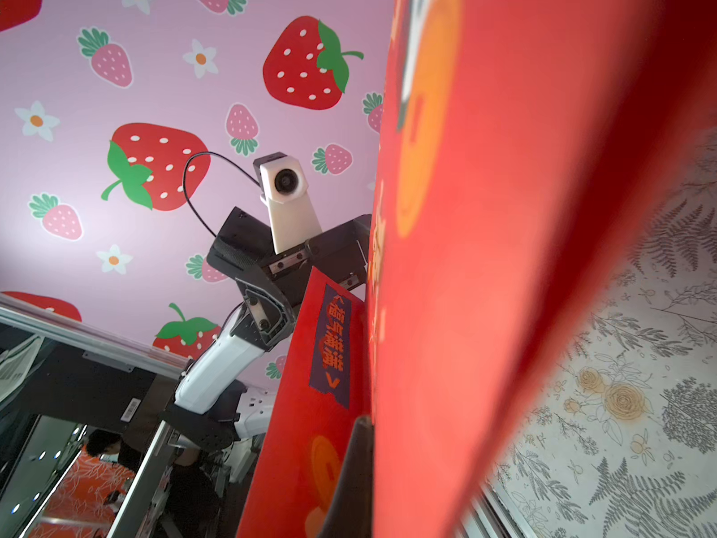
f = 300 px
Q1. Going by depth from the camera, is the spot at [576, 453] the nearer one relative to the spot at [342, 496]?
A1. Nope.

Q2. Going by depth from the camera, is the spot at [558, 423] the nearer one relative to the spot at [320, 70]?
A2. Yep.

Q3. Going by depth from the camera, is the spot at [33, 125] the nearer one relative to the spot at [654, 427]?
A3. Nope.

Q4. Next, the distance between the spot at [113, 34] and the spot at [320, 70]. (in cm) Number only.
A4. 38.6

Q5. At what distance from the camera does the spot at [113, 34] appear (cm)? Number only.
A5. 58.3

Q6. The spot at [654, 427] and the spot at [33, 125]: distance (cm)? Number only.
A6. 105.0

